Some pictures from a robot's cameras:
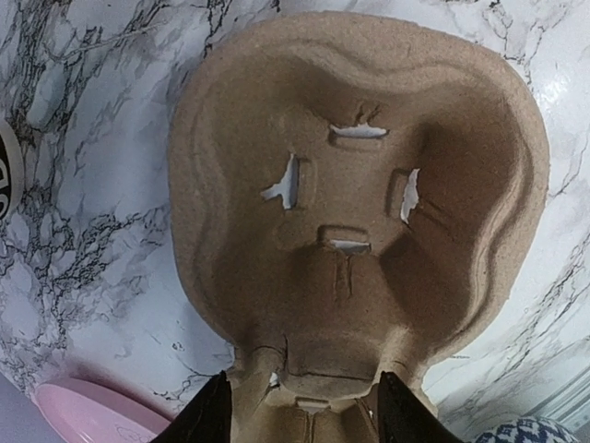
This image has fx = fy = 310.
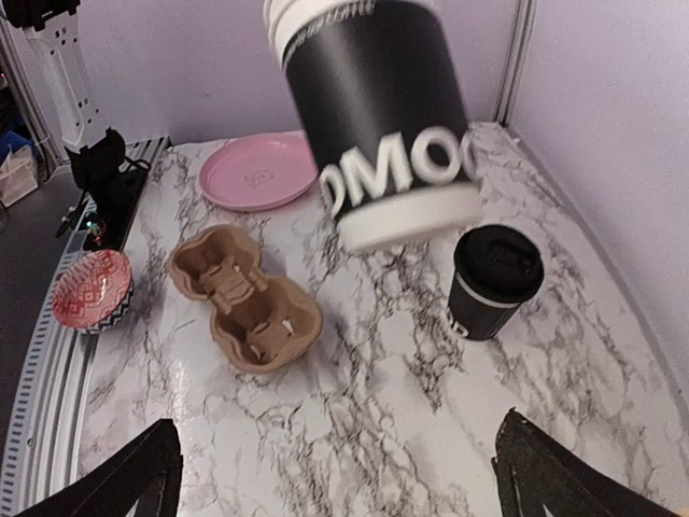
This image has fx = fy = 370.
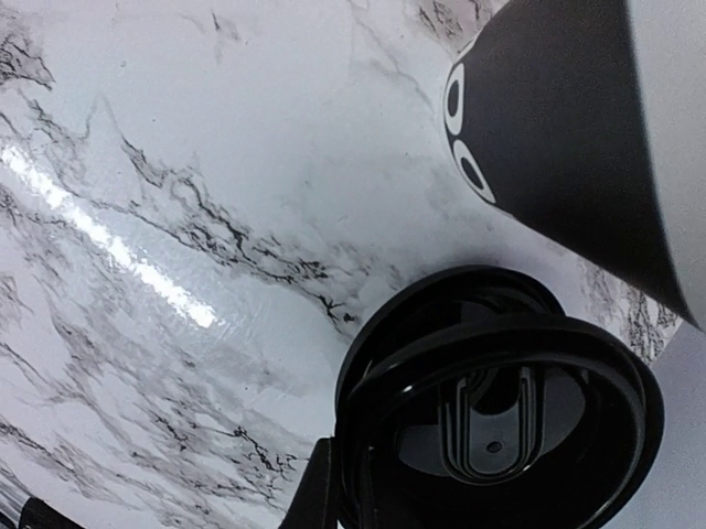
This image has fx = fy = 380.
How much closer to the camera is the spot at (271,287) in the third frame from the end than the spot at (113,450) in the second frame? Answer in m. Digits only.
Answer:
0.192
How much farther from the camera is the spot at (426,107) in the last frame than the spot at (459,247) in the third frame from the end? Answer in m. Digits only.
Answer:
0.028
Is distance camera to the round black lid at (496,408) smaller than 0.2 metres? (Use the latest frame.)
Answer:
yes
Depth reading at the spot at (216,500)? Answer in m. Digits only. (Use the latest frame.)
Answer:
0.150
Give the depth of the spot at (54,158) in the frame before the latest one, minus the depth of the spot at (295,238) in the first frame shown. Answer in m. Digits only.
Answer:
0.533
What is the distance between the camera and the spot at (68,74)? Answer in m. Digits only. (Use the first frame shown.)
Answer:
0.107
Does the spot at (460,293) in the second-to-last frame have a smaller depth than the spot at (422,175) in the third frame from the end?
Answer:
no
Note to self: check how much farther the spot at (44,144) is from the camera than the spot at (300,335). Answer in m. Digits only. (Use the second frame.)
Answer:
0.238
